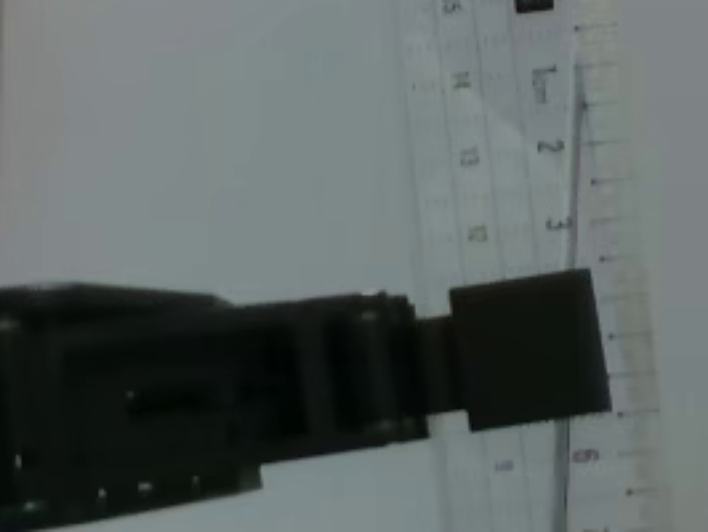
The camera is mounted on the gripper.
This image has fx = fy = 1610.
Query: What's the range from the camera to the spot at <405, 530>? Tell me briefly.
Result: Somewhere near 0.604 meters.
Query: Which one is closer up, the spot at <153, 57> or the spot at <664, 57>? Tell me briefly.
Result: the spot at <664, 57>
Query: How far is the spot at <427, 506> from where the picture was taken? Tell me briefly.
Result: 0.596 meters, roughly.
